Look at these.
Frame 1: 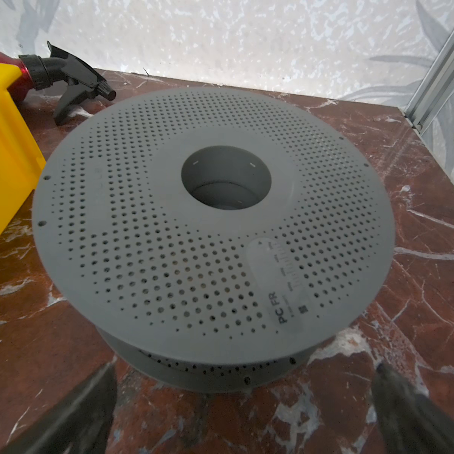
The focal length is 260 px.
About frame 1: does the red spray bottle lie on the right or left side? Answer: left
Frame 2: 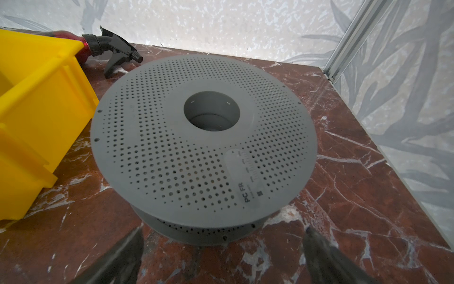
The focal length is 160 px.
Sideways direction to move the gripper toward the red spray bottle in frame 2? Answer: left
